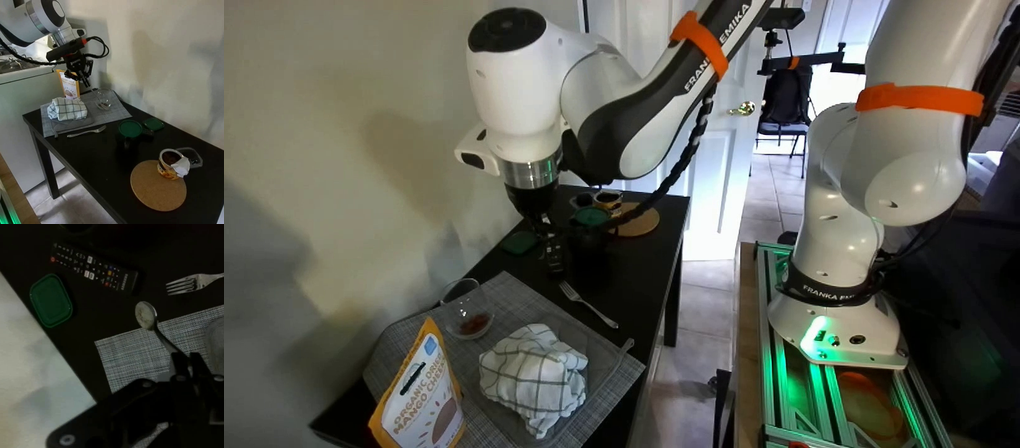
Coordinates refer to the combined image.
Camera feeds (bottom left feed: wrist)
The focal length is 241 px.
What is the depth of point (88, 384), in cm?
49.7
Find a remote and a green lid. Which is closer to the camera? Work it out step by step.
Remote: at (95, 268), depth ≈ 39.6 cm
Green lid: at (51, 301), depth ≈ 47.5 cm
Comparison: 39.6 < 47.5
Closer to the camera: remote
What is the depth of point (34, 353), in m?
0.463
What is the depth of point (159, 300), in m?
0.383
